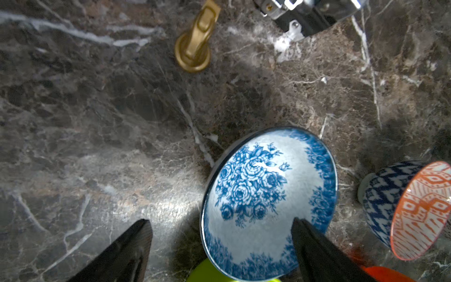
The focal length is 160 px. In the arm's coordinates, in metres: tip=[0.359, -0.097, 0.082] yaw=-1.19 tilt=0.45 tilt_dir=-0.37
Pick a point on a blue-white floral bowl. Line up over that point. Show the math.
Blue-white floral bowl: pixel (273, 178)
Spot straight below the gripper: (200, 181)
Error right in the picture ≈ 0.064 m
Error up in the picture ≈ 0.006 m
Picture right, in the arm's axes = (cos(yaw), sin(yaw)) = (cos(-1.19), sin(-1.19)) = (0.372, -0.928)
Picture up, in the arm's axes = (-sin(yaw), cos(yaw)) = (0.928, 0.372)
Move = error right × picture right + error up × picture up = 0.064 × (0.372, -0.928) + 0.006 × (0.928, 0.372) = (0.029, -0.057) m
New position = tip + move = (0.359, -0.097) + (0.029, -0.057) = (0.388, -0.154) m
Distance to move = √(0.029² + (-0.057)²) = 0.064 m
Already lined up (within 0.02 m)? 0.064 ≥ 0.02, so no
